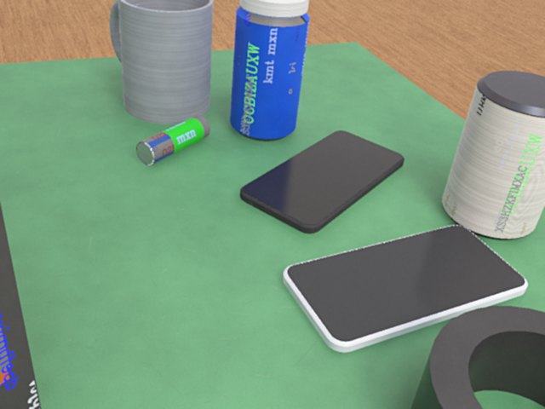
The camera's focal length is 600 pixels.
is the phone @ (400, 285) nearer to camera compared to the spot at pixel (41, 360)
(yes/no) no
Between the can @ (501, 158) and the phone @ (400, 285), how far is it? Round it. 12 cm
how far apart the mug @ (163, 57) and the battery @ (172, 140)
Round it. 8 cm
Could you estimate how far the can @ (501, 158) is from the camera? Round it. 42 cm
